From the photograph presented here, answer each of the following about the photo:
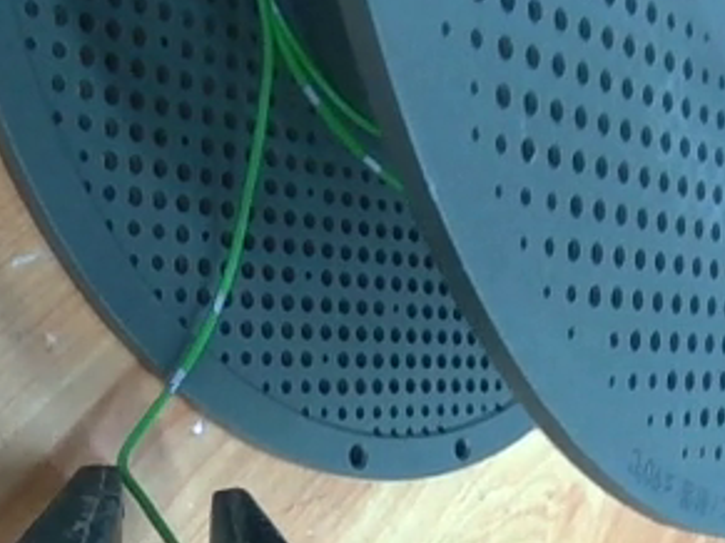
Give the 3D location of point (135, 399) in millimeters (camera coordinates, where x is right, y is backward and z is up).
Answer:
(-34, -157, -19)

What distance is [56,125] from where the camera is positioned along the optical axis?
14.3cm

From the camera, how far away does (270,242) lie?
0.175 metres

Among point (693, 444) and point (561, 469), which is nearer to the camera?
point (693, 444)

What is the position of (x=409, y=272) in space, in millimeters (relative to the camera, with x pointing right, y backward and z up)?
(8, -201, -1)

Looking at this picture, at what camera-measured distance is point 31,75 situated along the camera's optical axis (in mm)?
140

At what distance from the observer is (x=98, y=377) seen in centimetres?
15.2

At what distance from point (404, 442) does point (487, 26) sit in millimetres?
104

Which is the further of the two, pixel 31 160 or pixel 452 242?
pixel 31 160

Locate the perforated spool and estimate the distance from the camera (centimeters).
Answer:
(639, 210), 13.1 centimeters

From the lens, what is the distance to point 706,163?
144mm

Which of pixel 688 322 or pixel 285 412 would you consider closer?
pixel 688 322

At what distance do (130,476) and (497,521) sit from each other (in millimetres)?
98

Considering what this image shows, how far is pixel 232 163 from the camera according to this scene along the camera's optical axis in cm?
16.8

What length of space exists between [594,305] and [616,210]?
1.1cm

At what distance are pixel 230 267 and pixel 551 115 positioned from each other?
0.063 m

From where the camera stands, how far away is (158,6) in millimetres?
159

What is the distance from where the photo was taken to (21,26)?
13.9cm
